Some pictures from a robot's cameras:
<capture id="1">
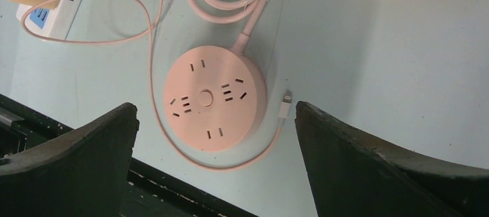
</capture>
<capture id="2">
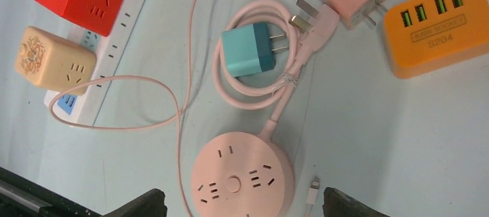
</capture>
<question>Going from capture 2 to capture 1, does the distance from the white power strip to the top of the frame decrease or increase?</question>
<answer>decrease</answer>
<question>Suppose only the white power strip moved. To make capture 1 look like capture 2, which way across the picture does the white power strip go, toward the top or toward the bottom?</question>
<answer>toward the bottom</answer>
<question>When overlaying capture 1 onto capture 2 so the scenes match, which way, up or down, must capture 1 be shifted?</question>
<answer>down</answer>
